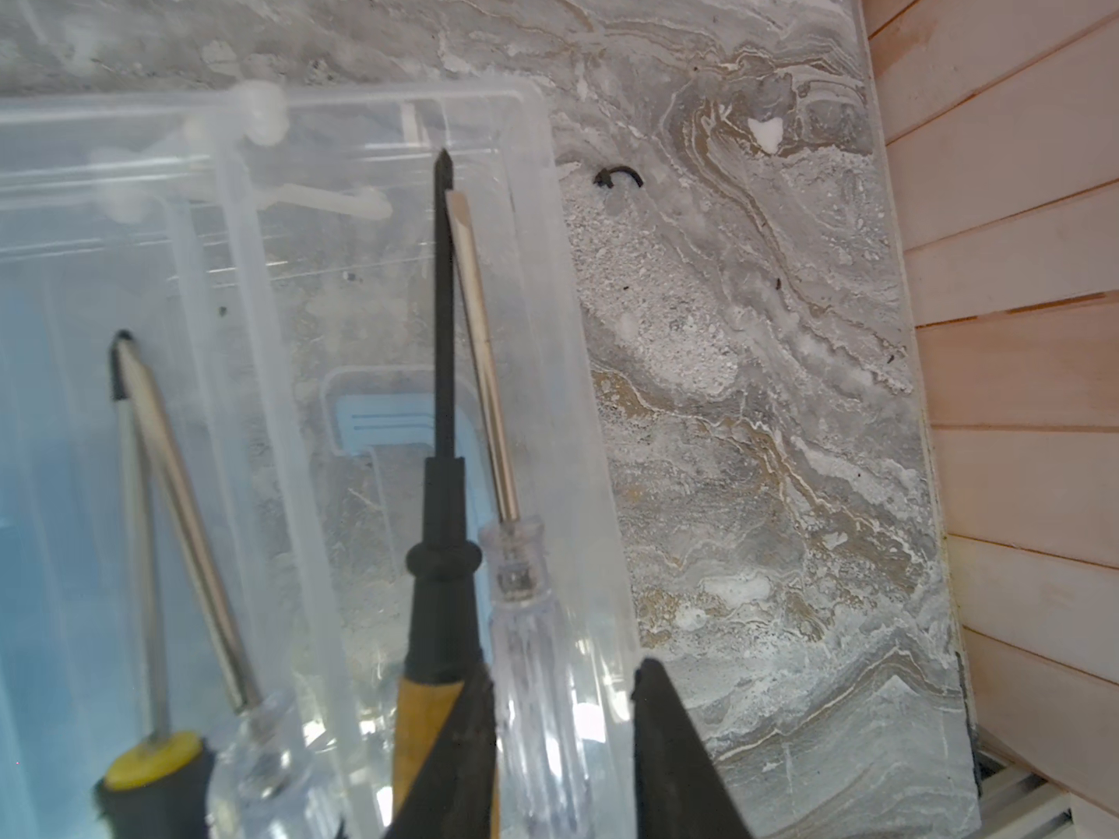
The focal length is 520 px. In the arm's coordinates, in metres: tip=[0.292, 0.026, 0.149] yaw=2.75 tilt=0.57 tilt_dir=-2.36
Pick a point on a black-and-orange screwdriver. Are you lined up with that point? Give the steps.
Black-and-orange screwdriver: at (435, 627)
Where the gripper would land: (470, 538)
Error right in the image ≈ -0.020 m
Error up in the image ≈ 0.009 m, ignoring height (the point only appears below the landing spot because of the viewpoint)
Image right, in the arm's axes = (cos(yaw), sin(yaw)) = (cos(2.75), sin(2.75)) = (-0.924, 0.382)
Image up, in the arm's axes = (-sin(yaw), cos(yaw)) = (-0.382, -0.924)
Move = error right × image right + error up × image up = -0.020 × (-0.924, 0.382) + 0.009 × (-0.382, -0.924) = (0.015, -0.016) m
Target = tip + move = (0.292, 0.026) + (0.015, -0.016) = (0.307, 0.010) m
Distance to move = √(0.015² + (-0.016)²) = 0.022 m
Lined up (within 0.02 m)? 0.022 ≥ 0.02, so no
